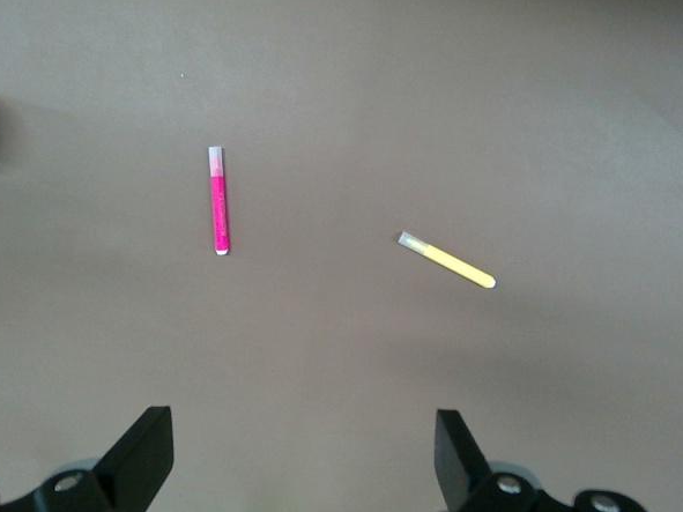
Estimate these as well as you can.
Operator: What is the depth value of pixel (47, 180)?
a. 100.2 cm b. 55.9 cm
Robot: b
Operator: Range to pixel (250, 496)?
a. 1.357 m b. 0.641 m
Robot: b
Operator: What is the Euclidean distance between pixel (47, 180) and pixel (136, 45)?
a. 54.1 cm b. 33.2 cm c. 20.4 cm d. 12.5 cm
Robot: c
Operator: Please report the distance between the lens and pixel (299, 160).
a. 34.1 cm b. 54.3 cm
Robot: b
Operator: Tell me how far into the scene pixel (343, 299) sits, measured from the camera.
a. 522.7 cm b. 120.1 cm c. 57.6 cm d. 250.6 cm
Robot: c
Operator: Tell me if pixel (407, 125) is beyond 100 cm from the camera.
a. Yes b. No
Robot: b
